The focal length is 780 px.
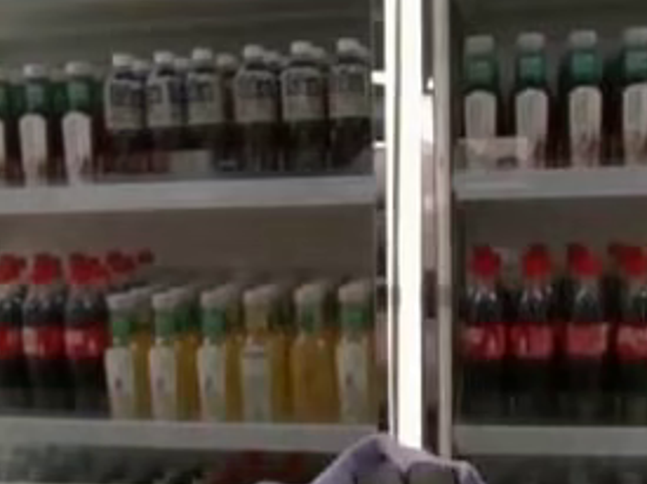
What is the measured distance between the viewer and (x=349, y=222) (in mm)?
1436

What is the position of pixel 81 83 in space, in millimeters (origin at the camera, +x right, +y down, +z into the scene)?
(-372, -242, 1267)

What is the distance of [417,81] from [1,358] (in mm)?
772

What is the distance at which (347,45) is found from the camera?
1188 millimetres

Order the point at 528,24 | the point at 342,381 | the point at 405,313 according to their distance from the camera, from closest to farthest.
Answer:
the point at 405,313 < the point at 342,381 < the point at 528,24

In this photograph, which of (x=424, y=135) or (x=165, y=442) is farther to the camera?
(x=165, y=442)

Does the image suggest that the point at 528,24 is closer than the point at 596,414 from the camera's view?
No

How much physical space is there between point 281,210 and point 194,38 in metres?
0.349

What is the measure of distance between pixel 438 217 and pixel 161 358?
47.0 cm

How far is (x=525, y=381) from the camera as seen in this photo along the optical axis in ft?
3.490

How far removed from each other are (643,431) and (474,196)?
1.288ft

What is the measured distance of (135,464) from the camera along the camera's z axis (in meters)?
1.427

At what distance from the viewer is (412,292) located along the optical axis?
98.0 centimetres

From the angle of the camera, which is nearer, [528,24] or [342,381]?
[342,381]

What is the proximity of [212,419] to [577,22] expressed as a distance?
895mm

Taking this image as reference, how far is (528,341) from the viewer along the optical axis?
105.7cm

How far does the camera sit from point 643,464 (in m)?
1.186

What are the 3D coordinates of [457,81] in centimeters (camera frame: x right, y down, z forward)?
(19.0, -22.4, 110.9)

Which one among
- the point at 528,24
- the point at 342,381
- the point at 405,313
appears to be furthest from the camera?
the point at 528,24

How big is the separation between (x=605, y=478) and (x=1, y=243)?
1.247 m

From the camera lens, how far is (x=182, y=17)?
1.402 m

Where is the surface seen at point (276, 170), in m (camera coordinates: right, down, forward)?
(-0.068, -0.106, 1.207)

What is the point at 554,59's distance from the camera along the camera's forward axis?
1.125 metres
